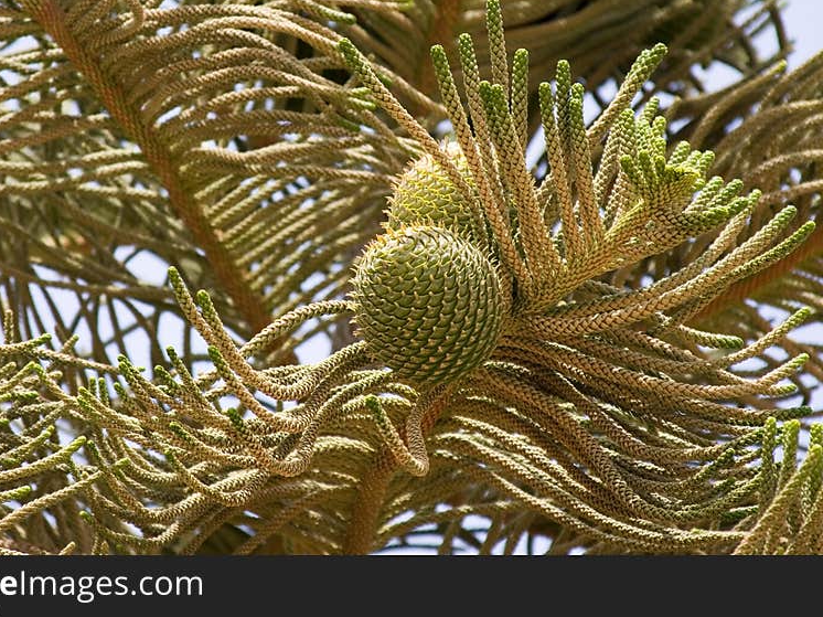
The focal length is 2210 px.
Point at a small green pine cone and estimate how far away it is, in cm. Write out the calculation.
Pixel: (428, 304)
Endpoints: (378, 236), (476, 368)
Apparent size = √((476 − 378)² + (368 − 236)²) = 164 px
Actual size ≈ 10.0 cm
Distance = focal length × actual size / apparent size = 2210 × 10.0 / 164 = 134.8 cm
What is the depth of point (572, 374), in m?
1.430
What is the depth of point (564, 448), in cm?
146.9
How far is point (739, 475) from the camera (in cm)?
139.8
